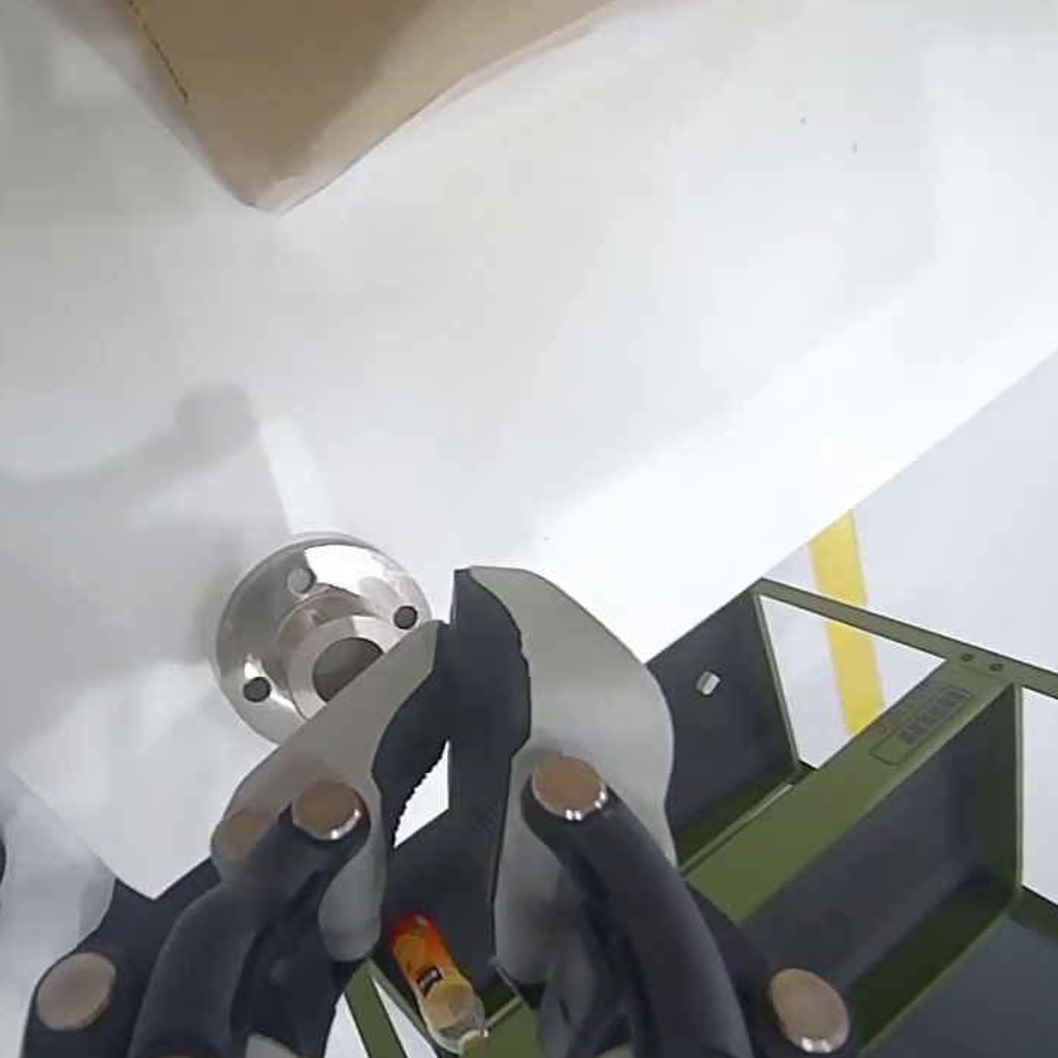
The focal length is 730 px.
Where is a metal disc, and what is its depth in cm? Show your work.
Pixel: (285, 619)
Edge pixels: (223, 690), (388, 555)
Apparent span = sqrt((388 - 223)^2 + (690 - 555)^2) = 213 px
True span: about 5.3 cm
Distance from the camera = focal length * true span / apparent span = 730 * 5.3 / 213 = 18.2 cm
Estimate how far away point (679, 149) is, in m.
0.190
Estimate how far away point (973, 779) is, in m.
0.702
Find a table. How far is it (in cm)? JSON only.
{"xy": [722, 239], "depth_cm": 20.3}
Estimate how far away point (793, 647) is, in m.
1.196
